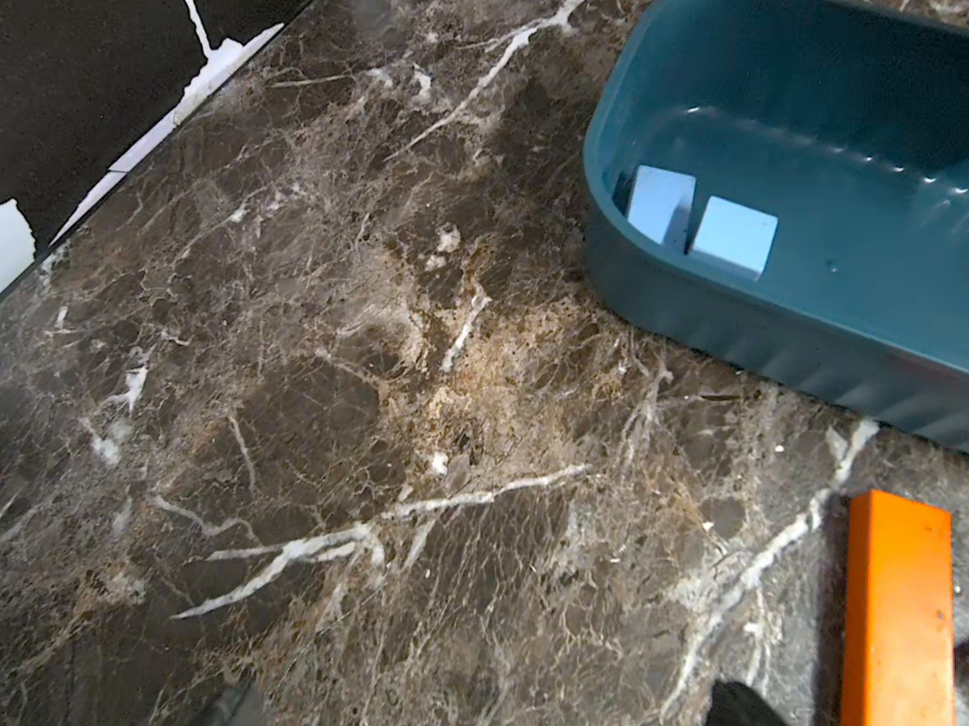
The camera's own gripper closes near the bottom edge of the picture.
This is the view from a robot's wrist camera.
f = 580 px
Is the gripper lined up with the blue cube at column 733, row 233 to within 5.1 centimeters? No
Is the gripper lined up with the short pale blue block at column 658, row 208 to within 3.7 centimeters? No
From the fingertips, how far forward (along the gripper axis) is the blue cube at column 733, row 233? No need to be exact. About 0.19 meters
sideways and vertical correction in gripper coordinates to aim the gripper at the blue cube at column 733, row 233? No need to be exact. 0.11 meters to the right; 0.03 meters up
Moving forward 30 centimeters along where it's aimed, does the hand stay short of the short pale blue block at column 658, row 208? No
